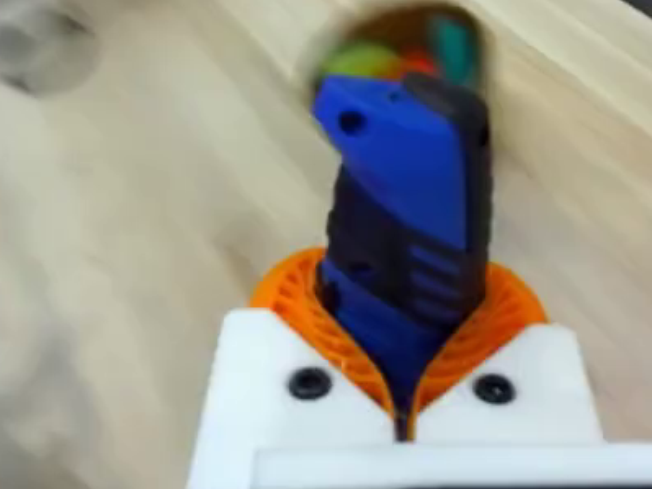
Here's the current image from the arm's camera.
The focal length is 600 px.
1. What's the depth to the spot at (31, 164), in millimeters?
621 mm
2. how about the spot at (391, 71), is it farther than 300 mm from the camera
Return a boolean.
True
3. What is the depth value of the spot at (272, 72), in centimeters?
59.5 cm
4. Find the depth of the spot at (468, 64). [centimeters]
42.4 cm
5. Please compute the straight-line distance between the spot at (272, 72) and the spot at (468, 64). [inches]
9.2 in
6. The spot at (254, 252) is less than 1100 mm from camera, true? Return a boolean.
True
